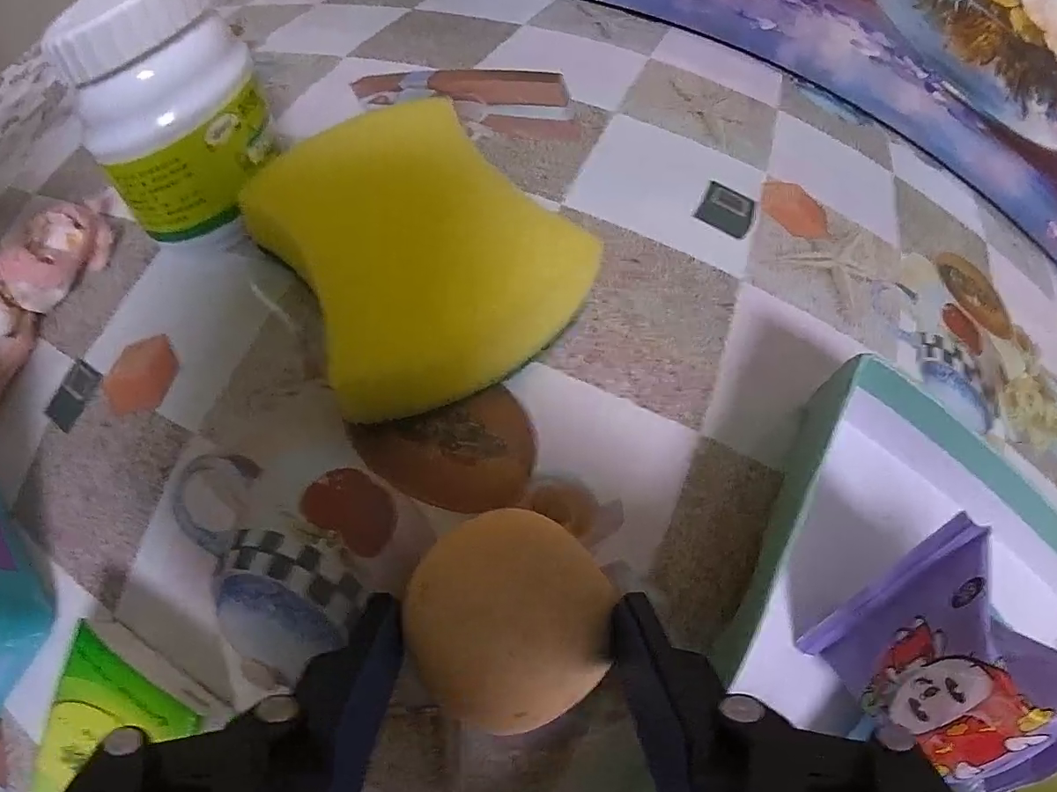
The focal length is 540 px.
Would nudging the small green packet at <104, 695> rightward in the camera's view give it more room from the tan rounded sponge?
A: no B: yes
A: no
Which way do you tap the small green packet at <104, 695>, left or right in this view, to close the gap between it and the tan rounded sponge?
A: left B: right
B: right
